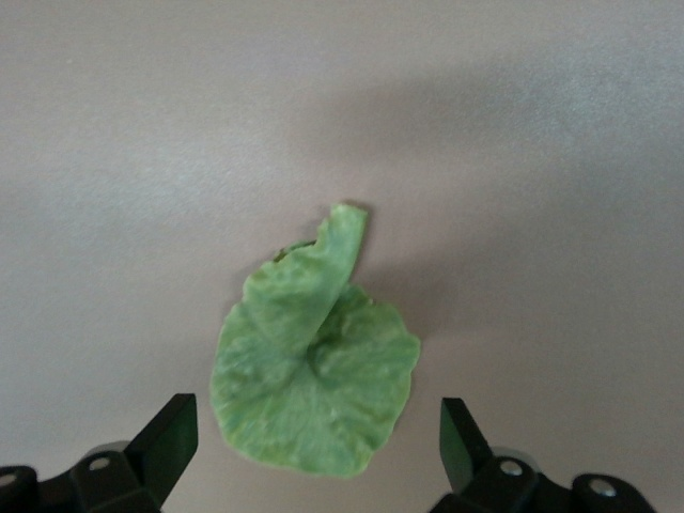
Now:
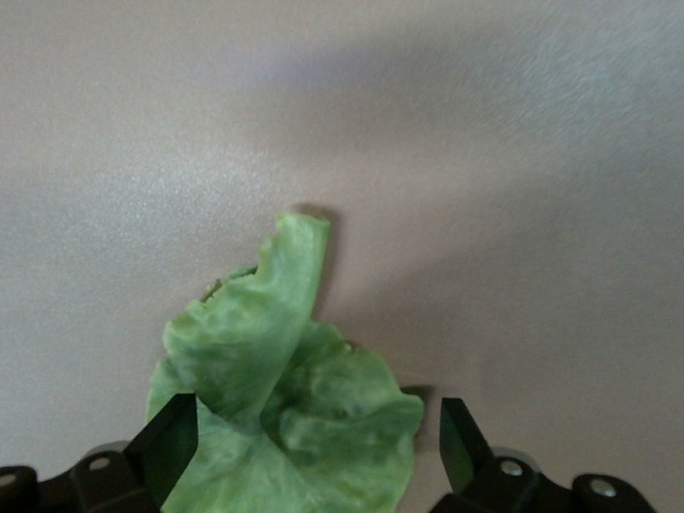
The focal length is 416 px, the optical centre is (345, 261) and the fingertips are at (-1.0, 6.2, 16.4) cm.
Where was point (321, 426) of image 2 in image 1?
[346, 359]
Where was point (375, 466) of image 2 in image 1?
[382, 392]
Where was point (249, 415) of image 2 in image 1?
[297, 347]
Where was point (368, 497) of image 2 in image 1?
[375, 414]
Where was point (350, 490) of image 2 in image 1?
[362, 408]
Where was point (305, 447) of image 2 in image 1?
[332, 375]
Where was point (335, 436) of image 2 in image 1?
[355, 367]
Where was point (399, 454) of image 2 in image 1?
[400, 383]
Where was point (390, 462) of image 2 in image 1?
[393, 389]
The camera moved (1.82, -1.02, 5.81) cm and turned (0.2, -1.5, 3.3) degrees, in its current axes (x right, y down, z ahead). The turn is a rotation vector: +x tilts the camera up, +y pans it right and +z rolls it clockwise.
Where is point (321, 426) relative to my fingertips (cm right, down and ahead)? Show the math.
Match in image 1: (346, 359)
Lens distortion: small
Without the rotation = (346, 359) rotated by (-0.2, 1.5, -3.3) degrees = (363, 360)
Disparity in y = 360 - 426 = -66 px
Pixels from centre = 360 - 261 = 99 px
Depth = (focal length × move down - pixels from centre × move ahead) / disparity = (416 × (-1.02) - 99 × 5.81) / (-66) = (-424.32 - 575.19) / (-66) = -999.51 / (-66) = 15.1 cm
Right of the camera = (x - centre x) × depth / focal length = (321 - 345) × 15.1 / 416 = -0.9 cm
Down from the camera = (y - centre y) × depth / focal length = (426 - 261) × 15.1 / 416 = 6.0 cm
From the fingertips = (right, down, depth) - fingertips = (-0.9, 6.0, 15.1) - (-1.0, 6.2, 16.4) = (0.1, -0.2, -1.3) cm
Between the fingers? yes
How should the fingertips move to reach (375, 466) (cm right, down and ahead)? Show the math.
Match in image 1: (382, 392)
Lens distortion: small
Without the rotation = (382, 392) rotated by (-0.2, 1.5, -3.3) degrees = (401, 391)
Disparity in y = 391 - 466 = -75 px
Pixels from centre = 391 - 261 = 130 px
Depth = (focal length × move down - pixels from centre × move ahead) / disparity = (416 × (-1.02) - 130 × 5.81) / (-75) = (-424.32 - 755.3) / (-75) = -1179.62 / (-75) = 15.7 cm
Right of the camera = (x - centre x) × depth / focal length = (375 - 345) × 15.7 / 416 = 1.1 cm
Down from the camera = (y - centre y) × depth / focal length = (466 - 261) × 15.7 / 416 = 7.7 cm
From the fingertips = (right, down, depth) - fingertips = (1.1, 7.7, 15.7) - (-1.0, 6.2, 16.4) = (2.1, 1.5, -0.7) cm
Between the fingers? maybe
